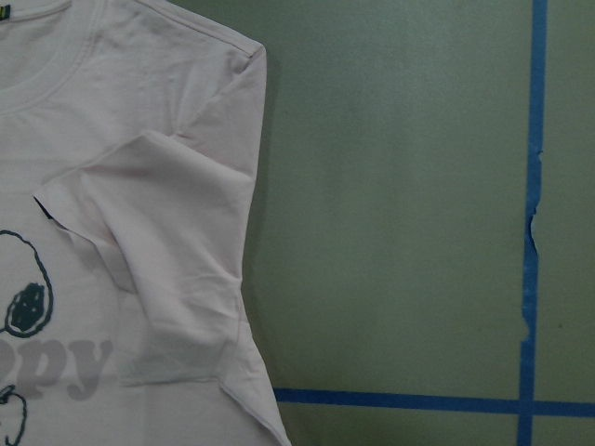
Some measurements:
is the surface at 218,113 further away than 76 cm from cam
no
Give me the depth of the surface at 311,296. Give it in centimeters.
Around 30.3 cm.
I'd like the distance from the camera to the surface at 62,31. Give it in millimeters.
Its depth is about 320 mm.
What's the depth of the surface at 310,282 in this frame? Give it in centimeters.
Approximately 30.4 cm.
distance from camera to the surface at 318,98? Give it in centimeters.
I'd estimate 30.8 cm.
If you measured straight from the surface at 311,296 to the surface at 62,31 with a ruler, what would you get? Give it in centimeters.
27.0 cm or so.
